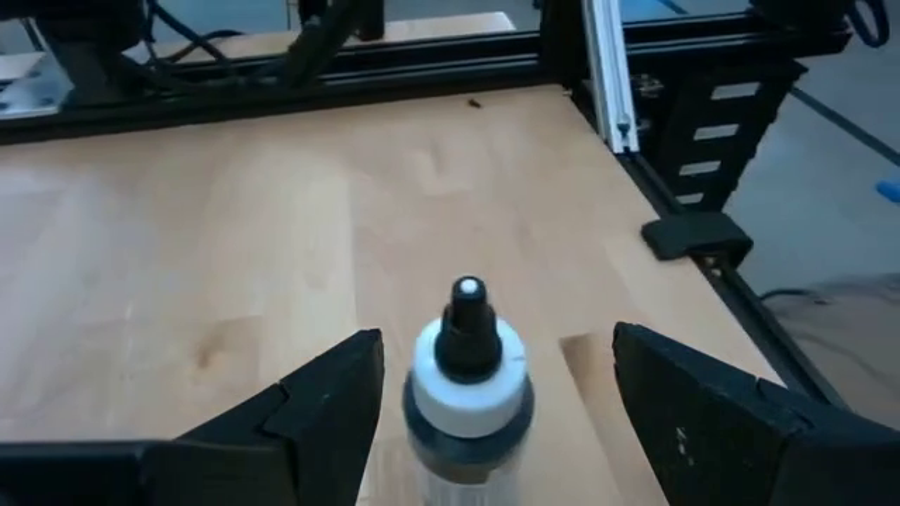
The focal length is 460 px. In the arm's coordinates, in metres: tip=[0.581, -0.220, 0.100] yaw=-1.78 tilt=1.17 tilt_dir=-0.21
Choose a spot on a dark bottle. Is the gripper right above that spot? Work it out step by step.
Dark bottle: at (470, 401)
Going straight down, the gripper lands at: (481, 474)
Error right in the image ≈ -0.006 m
Error up in the image ≈ -0.019 m, ignoring height (the point only appears above the landing spot because of the viewpoint)
Image right, in the arm's axes = (cos(yaw), sin(yaw)) = (cos(-1.78), sin(-1.78)) = (-0.208, -0.978)
Image up, in the arm's axes = (-sin(yaw), cos(yaw)) = (0.978, -0.208)
Move = error right × image right + error up × image up = -0.006 × (-0.208, -0.978) + (-0.019) × (0.978, -0.208) = (-0.017, 0.010) m
Goal = tip + move = (0.581, -0.220) + (-0.017, 0.010) = (0.564, -0.210) m
Distance to move = √((-0.017)² + 0.010²) = 0.01972 m
Lined up (within 0.02 m)? 0.01972 < 0.02, so yes
